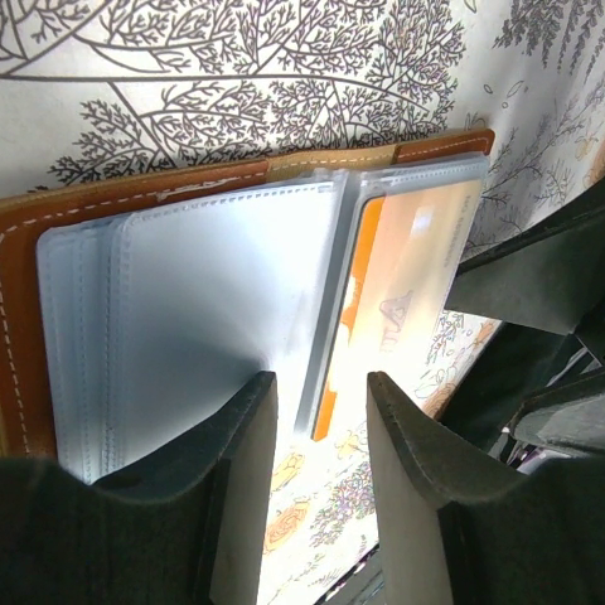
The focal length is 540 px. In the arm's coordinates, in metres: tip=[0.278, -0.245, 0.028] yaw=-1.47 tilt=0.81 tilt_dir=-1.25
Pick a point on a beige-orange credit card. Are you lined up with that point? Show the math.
Beige-orange credit card: pixel (419, 221)
Where the gripper would land if lowered straight down: (299, 358)
Offset right in the picture ≈ 0.042 m
Offset up in the picture ≈ 0.029 m
Picture right, in the arm's axes = (cos(yaw), sin(yaw)) = (cos(-1.47), sin(-1.47)) = (0.101, -0.995)
Picture up, in the arm's axes = (-sin(yaw), cos(yaw)) = (0.995, 0.101)
Move = offset right * picture right + offset up * picture up = 0.042 * (0.101, -0.995) + 0.029 * (0.995, 0.101) = (0.033, -0.039) m
Target = tip + move = (0.278, -0.245) + (0.033, -0.039) = (0.311, -0.284) m
Length of the move = sqrt(0.033^2 + (-0.039)^2) = 0.051 m
Lined up (within 0.02 m)? 0.051 >= 0.02, so no
